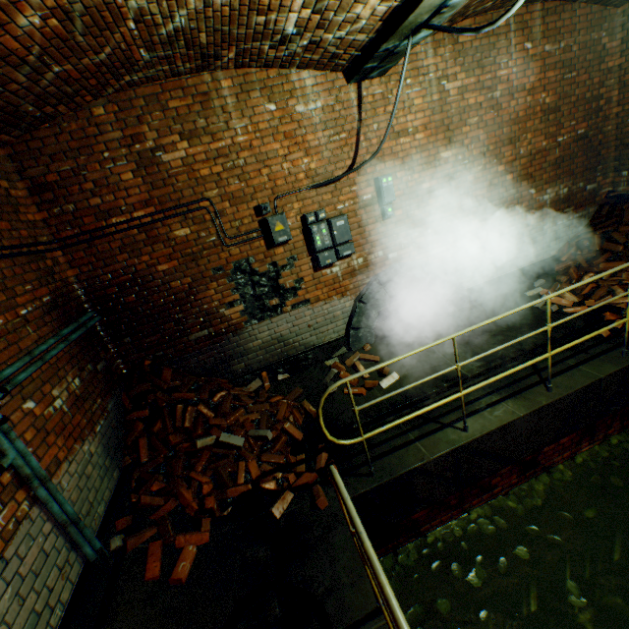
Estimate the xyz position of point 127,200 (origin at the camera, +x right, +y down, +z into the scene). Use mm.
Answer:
(-2418, -1466, 4062)

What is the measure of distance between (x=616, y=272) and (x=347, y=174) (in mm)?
5064

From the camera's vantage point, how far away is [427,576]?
425 centimetres

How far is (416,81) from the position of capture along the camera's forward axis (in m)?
4.62

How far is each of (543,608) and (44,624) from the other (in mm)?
7076

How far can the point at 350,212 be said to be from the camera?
4891 millimetres

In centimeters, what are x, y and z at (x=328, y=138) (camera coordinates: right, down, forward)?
(20, -253, 451)

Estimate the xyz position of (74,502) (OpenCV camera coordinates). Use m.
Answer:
(-2.17, 1.70, 2.84)

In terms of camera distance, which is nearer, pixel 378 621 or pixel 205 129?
pixel 378 621

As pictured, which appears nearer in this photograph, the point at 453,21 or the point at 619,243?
the point at 453,21

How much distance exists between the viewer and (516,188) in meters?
5.57

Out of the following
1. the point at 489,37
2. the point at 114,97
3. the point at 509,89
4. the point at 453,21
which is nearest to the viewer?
the point at 114,97

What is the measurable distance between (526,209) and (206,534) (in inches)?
274

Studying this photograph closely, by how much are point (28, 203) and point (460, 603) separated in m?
7.99

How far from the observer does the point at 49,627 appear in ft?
7.29

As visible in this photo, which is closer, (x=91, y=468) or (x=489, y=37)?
(x=91, y=468)

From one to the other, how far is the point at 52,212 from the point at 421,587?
22.5ft

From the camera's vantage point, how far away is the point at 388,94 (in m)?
4.57

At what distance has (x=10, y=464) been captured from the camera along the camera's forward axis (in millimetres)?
2322

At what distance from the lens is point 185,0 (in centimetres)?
260

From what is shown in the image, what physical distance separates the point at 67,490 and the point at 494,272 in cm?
686

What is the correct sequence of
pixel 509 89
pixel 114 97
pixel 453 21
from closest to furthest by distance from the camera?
1. pixel 114 97
2. pixel 453 21
3. pixel 509 89

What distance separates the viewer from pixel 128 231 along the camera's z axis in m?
4.16
